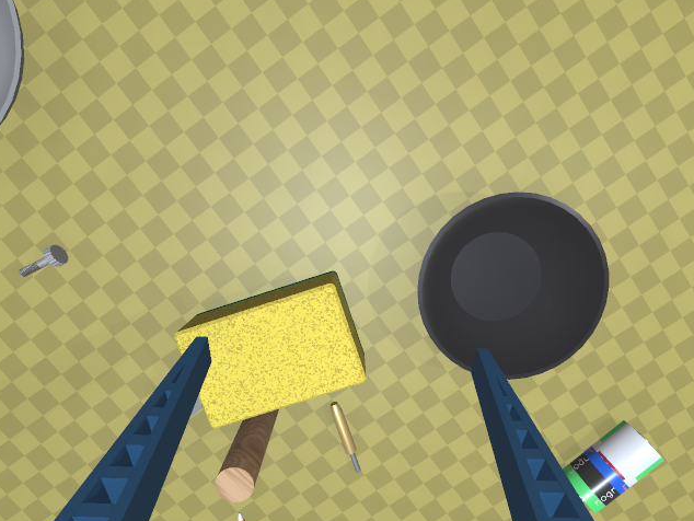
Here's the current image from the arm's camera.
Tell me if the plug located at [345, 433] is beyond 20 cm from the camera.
Yes.
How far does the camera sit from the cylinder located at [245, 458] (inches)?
Approx. 9.7 in.
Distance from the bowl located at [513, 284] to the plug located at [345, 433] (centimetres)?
Approx. 16.4 cm.
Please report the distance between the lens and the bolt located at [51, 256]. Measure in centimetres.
Approx. 28.9 cm.
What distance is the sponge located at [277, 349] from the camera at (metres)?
Approx. 0.271 m.
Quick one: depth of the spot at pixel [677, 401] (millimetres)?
Approx. 318 mm.
